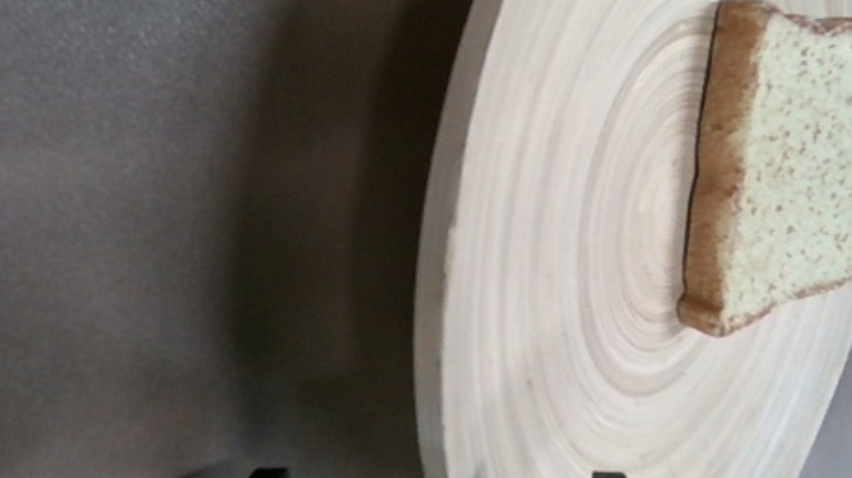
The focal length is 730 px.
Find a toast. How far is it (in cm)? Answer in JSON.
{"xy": [815, 165], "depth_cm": 28.2}
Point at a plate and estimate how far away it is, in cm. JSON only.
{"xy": [591, 267], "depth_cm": 21.6}
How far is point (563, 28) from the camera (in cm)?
16.5
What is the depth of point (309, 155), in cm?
15.2
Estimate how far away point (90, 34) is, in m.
0.116
